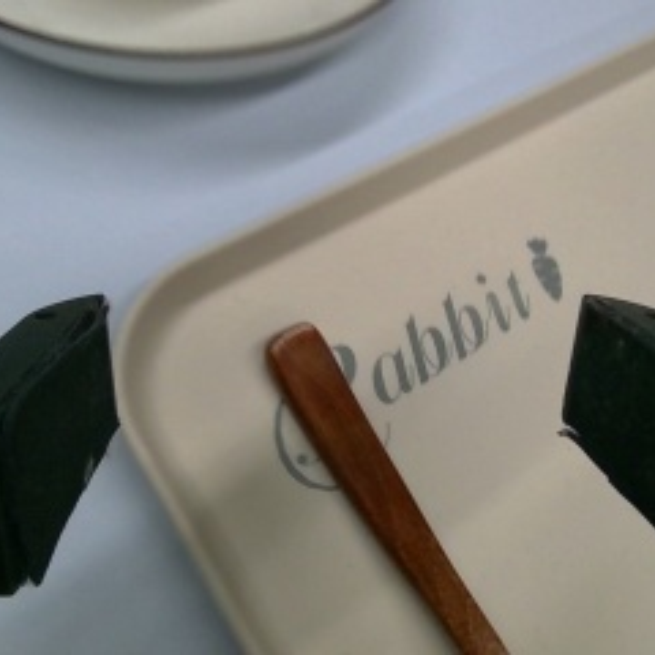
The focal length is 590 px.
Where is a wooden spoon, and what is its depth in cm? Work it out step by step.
Pixel: (377, 484)
Endpoints: (358, 514), (405, 486)
Size in pixels = sqrt((405 - 358)^2 + (514 - 486)^2) = 55 px
Physical size: about 1.3 cm
Distance from the camera = focal length * physical size / size in pixels = 590 * 1.3 / 55 = 13.9 cm
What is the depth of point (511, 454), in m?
0.152
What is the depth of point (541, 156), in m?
0.191
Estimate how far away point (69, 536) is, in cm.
13.3
